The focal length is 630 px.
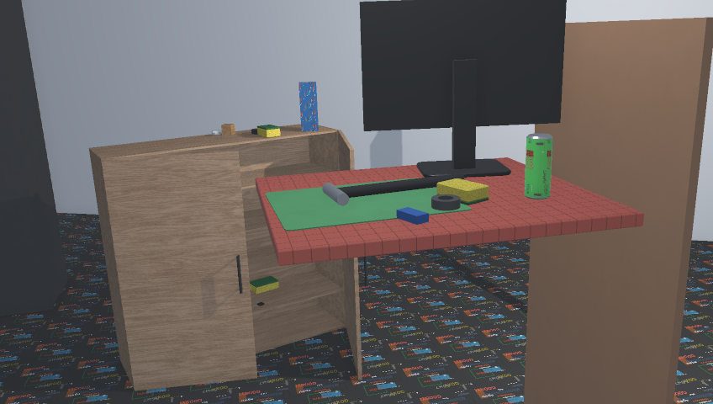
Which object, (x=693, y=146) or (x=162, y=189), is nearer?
(x=693, y=146)

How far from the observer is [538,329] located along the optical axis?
1861mm

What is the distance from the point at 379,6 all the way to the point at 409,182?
17.29 inches

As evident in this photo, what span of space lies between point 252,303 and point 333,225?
1.440m

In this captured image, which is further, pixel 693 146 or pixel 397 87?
pixel 397 87

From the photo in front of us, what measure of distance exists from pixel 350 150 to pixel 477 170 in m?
0.587

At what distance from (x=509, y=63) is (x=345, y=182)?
50.5cm

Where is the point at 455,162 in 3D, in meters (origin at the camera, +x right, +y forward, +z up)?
(0.250, 1.589, 0.099)

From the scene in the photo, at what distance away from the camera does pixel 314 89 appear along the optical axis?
2422 mm

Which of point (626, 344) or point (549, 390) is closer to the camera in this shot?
point (626, 344)

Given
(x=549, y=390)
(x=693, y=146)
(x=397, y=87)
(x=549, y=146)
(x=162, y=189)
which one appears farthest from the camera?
(x=162, y=189)

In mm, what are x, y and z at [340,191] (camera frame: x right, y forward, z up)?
(-33, 1336, 22)

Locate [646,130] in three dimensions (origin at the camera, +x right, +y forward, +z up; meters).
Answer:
(0.605, 1.310, 0.150)

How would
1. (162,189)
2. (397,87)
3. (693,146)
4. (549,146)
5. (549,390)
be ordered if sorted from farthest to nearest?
1. (162,189)
2. (549,390)
3. (397,87)
4. (549,146)
5. (693,146)

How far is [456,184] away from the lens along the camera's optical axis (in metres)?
1.333

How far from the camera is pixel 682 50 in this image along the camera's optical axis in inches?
46.80

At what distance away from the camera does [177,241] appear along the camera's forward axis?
213.8 centimetres

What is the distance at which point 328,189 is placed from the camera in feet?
4.522

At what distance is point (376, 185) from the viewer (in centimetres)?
139.0

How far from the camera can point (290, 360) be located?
2.431m

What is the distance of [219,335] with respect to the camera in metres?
2.245

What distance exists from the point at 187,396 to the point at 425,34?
150.1 cm

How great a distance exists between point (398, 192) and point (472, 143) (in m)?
0.284
